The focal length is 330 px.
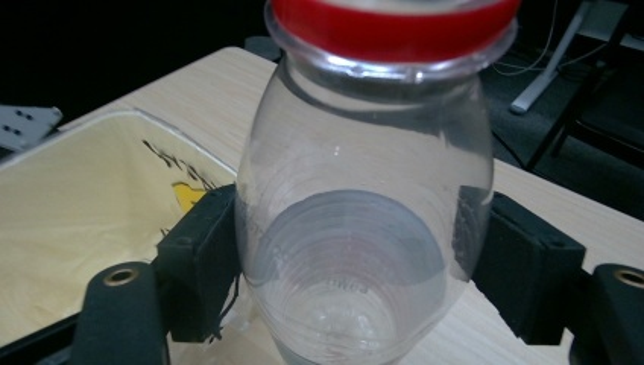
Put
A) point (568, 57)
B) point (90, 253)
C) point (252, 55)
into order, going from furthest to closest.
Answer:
1. point (568, 57)
2. point (252, 55)
3. point (90, 253)

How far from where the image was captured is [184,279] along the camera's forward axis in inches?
2.58

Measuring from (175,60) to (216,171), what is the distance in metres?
1.124

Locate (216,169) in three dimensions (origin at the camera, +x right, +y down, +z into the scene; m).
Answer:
(-0.070, -0.008, 0.221)

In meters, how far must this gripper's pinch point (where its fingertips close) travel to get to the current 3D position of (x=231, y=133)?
0.381

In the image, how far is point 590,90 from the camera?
0.838m

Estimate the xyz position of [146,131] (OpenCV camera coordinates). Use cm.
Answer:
(-13.9, -4.0, 26.1)

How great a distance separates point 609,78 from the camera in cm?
92.3

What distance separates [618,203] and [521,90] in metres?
0.703

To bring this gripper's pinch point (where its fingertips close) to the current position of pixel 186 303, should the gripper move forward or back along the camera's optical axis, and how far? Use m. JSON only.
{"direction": "back", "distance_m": 0.045}

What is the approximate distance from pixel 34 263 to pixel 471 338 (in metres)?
0.358

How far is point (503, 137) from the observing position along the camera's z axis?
4.535ft

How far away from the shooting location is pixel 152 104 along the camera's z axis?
50.8 cm

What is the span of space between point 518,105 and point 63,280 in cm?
167.5

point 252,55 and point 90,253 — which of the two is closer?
point 90,253

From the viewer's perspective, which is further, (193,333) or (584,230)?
(584,230)

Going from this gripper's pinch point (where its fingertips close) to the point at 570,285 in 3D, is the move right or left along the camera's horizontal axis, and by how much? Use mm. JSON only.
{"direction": "right", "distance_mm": 43}

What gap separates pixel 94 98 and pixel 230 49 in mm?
612

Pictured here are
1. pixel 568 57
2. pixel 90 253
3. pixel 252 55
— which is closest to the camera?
pixel 90 253

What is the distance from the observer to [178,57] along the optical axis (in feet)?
3.830

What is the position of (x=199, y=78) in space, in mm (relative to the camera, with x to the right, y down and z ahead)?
(-206, -176, 557)

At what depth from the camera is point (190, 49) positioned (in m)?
1.202

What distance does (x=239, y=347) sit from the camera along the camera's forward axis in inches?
10.83

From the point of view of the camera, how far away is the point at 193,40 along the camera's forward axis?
119.6 centimetres

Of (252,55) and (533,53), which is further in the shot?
(533,53)

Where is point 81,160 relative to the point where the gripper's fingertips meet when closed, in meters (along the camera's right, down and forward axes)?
(-0.194, -0.023, 0.140)

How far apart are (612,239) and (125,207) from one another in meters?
0.487
